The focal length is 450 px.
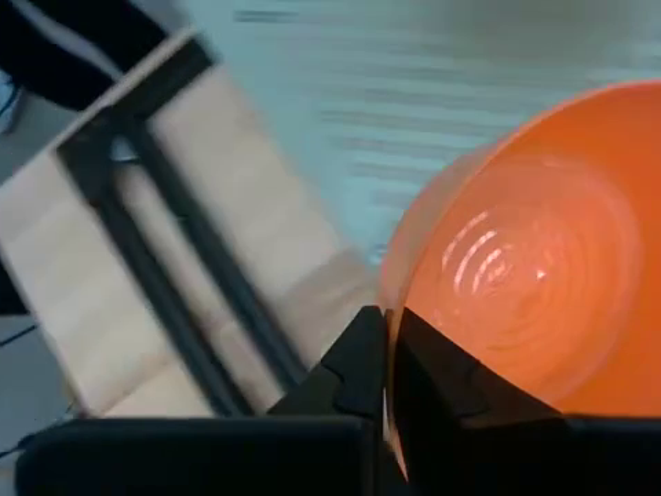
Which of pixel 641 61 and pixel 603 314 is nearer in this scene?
pixel 603 314

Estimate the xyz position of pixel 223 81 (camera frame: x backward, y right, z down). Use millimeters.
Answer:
(-367, -87, -135)

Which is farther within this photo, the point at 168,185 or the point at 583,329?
the point at 168,185

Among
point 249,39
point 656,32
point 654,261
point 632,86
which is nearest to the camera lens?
point 632,86

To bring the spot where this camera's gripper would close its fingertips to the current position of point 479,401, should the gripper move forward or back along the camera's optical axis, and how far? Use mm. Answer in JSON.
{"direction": "back", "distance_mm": 48}

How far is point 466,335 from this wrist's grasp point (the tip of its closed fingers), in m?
0.051

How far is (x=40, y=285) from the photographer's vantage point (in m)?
0.395

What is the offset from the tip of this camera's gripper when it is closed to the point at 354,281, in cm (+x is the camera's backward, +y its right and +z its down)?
(-22.2, 0.4, 0.5)

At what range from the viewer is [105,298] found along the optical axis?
0.378 m

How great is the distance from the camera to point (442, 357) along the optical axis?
7.6cm

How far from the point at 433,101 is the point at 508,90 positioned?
0.054 m

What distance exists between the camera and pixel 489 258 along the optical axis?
144 millimetres

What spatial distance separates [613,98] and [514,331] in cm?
7.8

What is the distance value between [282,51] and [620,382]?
323 mm

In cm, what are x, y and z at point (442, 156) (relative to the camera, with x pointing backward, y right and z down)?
(-32.3, 8.2, -6.7)

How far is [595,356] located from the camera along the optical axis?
0.152 m

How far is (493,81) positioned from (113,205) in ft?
1.021

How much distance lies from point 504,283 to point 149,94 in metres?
0.334

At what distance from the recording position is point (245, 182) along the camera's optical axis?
1.171 feet

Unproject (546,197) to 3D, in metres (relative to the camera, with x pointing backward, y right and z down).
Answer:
(-0.140, 0.069, -0.016)

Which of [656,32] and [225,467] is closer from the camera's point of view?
[225,467]

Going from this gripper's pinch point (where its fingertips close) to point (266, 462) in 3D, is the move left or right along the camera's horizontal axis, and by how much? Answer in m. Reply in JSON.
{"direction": "left", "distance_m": 0.019}

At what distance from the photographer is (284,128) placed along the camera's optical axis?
13.89 inches

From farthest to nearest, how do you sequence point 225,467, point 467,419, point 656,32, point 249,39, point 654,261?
point 249,39 > point 656,32 > point 654,261 > point 467,419 > point 225,467

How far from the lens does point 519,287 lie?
14.7cm

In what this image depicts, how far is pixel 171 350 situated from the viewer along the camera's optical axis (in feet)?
1.158
